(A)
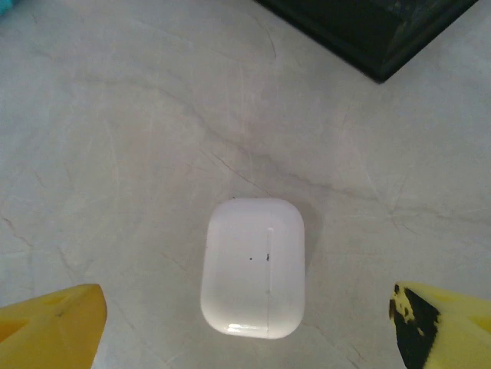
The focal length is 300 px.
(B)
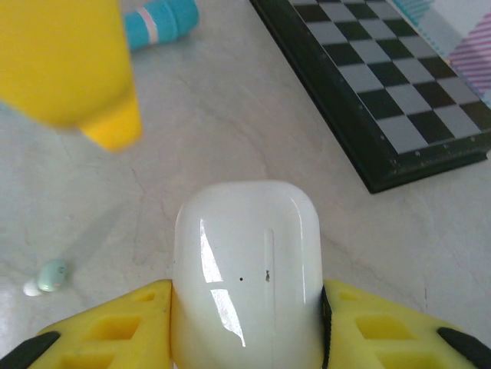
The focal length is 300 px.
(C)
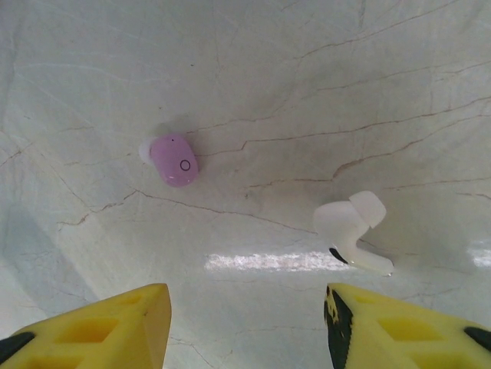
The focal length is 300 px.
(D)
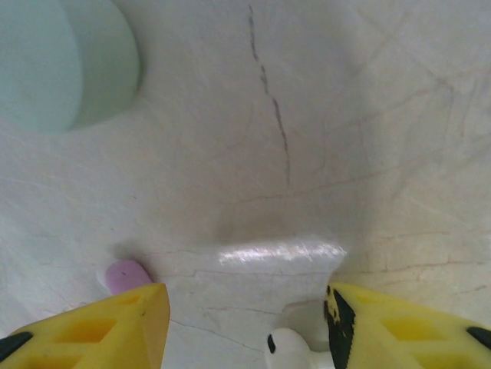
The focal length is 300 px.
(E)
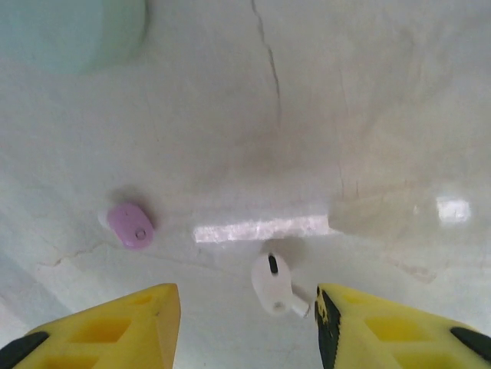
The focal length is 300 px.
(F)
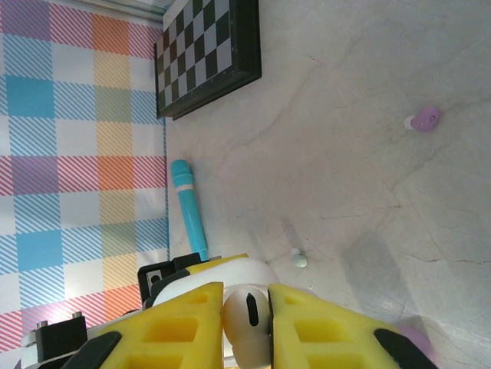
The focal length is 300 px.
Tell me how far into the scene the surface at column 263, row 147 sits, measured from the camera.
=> 0.451 meters.
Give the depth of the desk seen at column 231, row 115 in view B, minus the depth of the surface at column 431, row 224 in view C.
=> 0.226 meters.
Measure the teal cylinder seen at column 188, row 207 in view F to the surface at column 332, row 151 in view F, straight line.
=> 0.367 meters.
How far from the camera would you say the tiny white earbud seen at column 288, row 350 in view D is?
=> 0.096 meters.
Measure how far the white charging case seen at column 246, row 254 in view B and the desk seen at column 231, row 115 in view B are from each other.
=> 0.259 meters.
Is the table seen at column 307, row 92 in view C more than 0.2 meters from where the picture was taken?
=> No.
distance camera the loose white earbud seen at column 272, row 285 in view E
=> 0.122 meters.
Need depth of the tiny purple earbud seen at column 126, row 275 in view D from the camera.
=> 0.114 meters.
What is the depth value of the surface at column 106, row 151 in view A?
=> 0.181 meters.
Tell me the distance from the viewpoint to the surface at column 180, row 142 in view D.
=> 0.094 meters.
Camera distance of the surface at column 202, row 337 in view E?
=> 0.163 meters.
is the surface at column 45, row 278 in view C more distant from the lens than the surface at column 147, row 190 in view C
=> Yes.
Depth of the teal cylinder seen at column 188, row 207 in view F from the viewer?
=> 0.628 meters.
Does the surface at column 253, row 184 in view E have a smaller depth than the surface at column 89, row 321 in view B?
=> No.
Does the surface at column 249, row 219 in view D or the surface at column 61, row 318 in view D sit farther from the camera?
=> The surface at column 249, row 219 in view D.
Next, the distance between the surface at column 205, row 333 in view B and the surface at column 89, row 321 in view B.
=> 0.028 meters.
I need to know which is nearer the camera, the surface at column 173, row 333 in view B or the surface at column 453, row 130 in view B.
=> The surface at column 173, row 333 in view B.
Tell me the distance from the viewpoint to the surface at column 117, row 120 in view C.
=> 0.135 meters.
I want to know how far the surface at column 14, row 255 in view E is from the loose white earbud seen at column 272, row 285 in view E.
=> 0.172 meters.
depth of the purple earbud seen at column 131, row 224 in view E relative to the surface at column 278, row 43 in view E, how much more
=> 0.038 meters.
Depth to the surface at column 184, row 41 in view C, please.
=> 0.112 meters.
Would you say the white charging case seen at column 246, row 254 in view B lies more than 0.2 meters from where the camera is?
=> No.
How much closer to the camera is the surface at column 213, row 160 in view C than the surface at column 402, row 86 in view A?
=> 0.055 meters.
